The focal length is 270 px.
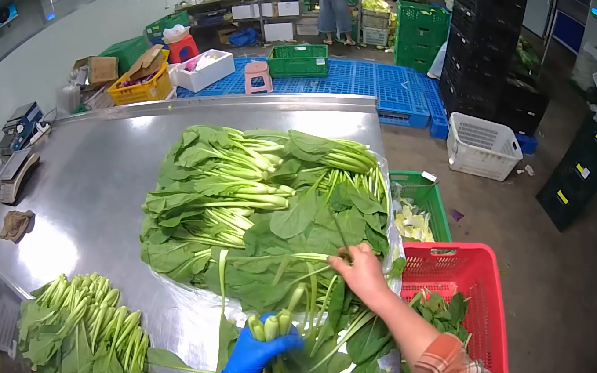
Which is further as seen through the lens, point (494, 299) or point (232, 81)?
point (232, 81)

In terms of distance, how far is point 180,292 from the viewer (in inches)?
22.74

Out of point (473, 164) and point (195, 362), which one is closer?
point (195, 362)

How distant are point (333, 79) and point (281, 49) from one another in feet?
2.53

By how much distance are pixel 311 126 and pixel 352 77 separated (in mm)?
1887

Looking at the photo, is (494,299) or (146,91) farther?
(146,91)

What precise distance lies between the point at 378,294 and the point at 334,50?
391.4 cm

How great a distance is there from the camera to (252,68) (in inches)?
93.56

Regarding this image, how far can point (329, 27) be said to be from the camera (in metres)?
3.34

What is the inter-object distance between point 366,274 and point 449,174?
1755mm

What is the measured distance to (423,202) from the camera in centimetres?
150.4

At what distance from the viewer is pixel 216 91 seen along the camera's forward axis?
2596 mm

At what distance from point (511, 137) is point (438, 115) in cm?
70.1

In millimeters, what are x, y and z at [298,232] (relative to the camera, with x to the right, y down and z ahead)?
(-1, 94, 549)

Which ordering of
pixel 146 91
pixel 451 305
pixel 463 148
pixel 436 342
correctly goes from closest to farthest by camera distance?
pixel 436 342
pixel 451 305
pixel 463 148
pixel 146 91

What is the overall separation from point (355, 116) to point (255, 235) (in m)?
0.69

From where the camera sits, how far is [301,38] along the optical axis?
3969mm

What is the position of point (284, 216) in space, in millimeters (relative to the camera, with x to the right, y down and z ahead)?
(-30, 62, 559)

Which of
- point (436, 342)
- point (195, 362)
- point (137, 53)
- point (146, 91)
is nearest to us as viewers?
point (436, 342)

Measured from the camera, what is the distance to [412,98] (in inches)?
90.07

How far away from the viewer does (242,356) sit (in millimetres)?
307

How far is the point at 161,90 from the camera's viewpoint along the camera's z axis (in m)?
2.19

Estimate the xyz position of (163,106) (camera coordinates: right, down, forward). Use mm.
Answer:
(-687, -401, 1203)
